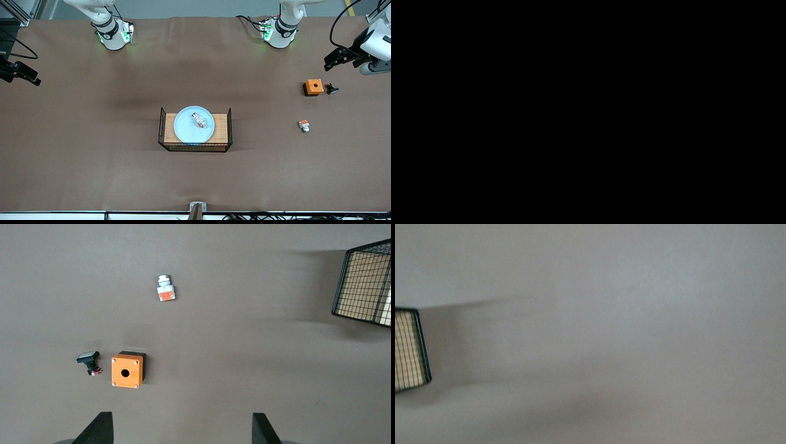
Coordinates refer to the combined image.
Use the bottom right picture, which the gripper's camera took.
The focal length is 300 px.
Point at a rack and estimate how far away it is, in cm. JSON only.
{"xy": [400, 351], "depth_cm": 60.3}
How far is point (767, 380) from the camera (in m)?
0.636
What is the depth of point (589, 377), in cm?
63.6
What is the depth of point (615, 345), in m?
0.628
